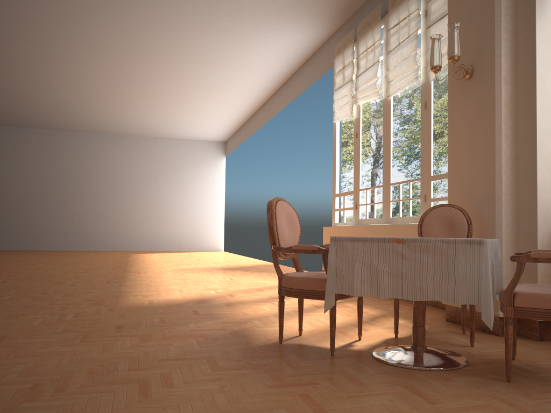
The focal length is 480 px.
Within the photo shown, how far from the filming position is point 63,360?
252cm

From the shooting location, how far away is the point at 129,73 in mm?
10038

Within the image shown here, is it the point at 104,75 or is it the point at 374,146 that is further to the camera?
the point at 104,75

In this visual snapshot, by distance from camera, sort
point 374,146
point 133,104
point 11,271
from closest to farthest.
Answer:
point 374,146, point 11,271, point 133,104

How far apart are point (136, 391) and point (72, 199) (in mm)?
15270

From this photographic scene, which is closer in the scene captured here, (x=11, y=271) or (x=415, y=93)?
(x=415, y=93)

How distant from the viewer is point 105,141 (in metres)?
16.3

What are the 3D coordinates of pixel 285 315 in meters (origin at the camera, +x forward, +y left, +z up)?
(3.99, -0.09, -0.87)

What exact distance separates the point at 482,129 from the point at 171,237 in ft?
47.0

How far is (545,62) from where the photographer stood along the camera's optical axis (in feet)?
10.7

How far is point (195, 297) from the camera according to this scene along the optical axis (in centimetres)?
505

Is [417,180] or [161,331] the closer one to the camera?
[161,331]

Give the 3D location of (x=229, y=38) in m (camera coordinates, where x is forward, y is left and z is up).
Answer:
(8.17, 0.79, 2.97)

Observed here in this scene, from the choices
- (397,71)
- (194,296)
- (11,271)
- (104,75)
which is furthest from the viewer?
(104,75)

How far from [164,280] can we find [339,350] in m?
4.28

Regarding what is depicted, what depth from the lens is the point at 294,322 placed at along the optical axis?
12.2 ft

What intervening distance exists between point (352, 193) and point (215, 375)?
15.8 ft

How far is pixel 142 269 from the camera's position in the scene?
28.4ft

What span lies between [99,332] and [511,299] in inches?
100

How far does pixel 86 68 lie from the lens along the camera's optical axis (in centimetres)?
978

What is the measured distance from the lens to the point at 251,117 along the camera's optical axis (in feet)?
44.5

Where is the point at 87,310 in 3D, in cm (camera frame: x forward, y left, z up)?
(409, 161, -84)

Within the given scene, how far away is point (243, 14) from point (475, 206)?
512 cm
